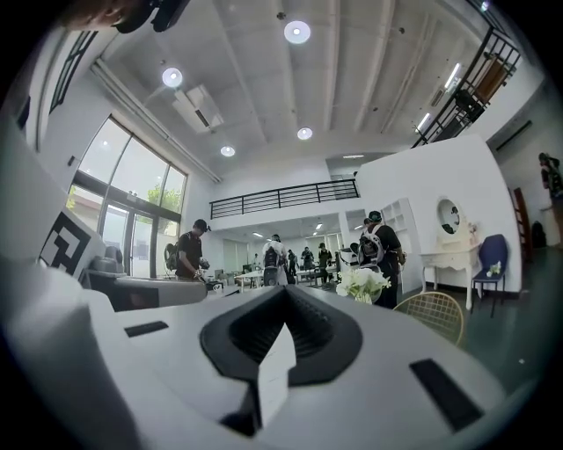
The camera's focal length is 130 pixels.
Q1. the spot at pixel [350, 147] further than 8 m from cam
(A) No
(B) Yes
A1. (A) No

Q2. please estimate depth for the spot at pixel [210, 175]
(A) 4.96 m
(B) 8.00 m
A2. (A) 4.96 m

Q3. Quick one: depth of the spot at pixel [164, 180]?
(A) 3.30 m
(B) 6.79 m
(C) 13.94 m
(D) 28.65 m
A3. (A) 3.30 m

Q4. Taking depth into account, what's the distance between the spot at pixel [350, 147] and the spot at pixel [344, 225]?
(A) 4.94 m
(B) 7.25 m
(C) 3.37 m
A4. (C) 3.37 m

